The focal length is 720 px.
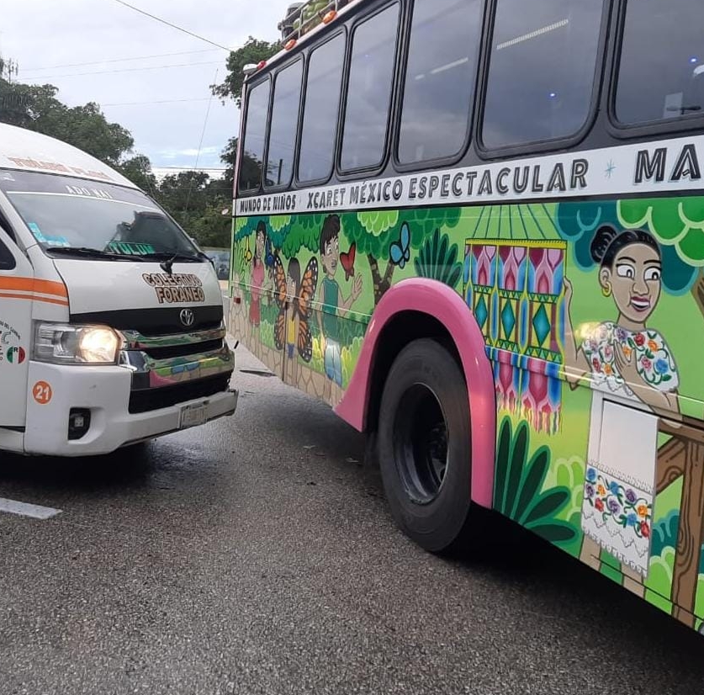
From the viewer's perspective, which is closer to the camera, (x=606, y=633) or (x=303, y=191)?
(x=606, y=633)

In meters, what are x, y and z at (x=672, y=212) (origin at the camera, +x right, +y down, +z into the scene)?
(1.00, -0.42, 2.26)

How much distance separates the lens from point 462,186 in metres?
3.47

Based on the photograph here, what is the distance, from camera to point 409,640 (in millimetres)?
2974

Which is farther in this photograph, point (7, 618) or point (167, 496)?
point (167, 496)

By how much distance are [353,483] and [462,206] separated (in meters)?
2.28

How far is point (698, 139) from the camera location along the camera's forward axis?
7.23ft

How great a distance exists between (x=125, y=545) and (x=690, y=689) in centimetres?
266

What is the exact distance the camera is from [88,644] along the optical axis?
2.85 meters

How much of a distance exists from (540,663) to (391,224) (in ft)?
7.77

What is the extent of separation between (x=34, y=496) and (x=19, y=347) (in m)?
0.92

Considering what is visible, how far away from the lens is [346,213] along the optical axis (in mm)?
4691

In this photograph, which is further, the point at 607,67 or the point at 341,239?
the point at 341,239

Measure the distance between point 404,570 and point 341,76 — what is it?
10.7 ft

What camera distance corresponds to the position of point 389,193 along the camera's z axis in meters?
4.16

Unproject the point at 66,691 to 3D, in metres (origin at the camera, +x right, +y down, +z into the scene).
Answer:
(-1.00, 1.20, 2.55)

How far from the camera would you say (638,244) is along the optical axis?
2400 mm

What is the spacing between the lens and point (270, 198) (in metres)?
6.08

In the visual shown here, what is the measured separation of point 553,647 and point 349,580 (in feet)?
3.20

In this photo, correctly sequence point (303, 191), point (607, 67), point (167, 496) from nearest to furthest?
1. point (607, 67)
2. point (167, 496)
3. point (303, 191)

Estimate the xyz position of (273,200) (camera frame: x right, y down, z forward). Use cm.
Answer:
(-65, -122, 599)

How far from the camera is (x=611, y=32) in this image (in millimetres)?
2635

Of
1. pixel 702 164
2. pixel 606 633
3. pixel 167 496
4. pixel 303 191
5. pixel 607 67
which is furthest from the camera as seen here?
pixel 303 191
